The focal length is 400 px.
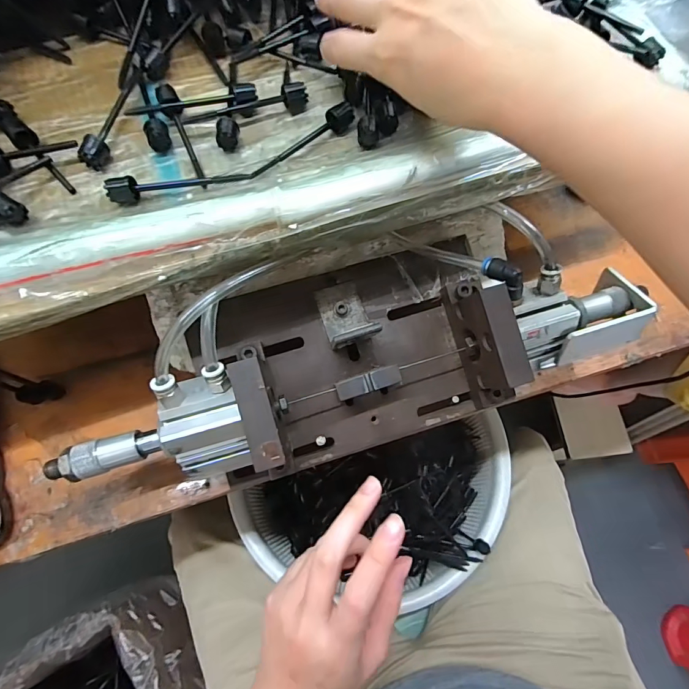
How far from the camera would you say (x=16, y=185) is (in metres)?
0.270

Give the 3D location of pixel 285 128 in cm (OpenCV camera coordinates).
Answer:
(-4.1, -15.2, 29.6)

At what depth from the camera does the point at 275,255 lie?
267 mm

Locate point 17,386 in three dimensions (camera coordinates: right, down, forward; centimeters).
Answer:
(-26.6, 3.5, 33.8)

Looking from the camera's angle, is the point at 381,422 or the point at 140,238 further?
the point at 381,422

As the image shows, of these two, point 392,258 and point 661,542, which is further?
point 661,542

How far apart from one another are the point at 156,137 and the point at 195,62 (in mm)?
92

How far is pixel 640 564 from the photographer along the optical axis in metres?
0.943

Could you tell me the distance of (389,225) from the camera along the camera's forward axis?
275mm

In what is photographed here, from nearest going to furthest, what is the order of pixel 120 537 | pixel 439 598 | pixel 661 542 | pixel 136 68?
pixel 136 68 < pixel 439 598 < pixel 661 542 < pixel 120 537

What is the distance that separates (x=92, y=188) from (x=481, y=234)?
305 mm

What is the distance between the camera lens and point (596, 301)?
12.52 inches

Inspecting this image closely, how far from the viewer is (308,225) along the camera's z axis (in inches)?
10.07

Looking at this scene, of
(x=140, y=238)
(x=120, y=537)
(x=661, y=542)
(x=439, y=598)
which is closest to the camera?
(x=140, y=238)

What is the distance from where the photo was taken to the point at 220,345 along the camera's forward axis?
1.072ft

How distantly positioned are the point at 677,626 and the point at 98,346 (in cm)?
126.8

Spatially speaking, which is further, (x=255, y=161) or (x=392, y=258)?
(x=392, y=258)

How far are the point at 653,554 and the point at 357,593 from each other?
3.691ft

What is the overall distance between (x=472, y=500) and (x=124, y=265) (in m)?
0.497

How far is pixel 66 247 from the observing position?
9.25 inches

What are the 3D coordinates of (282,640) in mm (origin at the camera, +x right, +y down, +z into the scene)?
(-36, 172, 226)

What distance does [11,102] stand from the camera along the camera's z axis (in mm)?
298

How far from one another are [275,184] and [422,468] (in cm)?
33.4
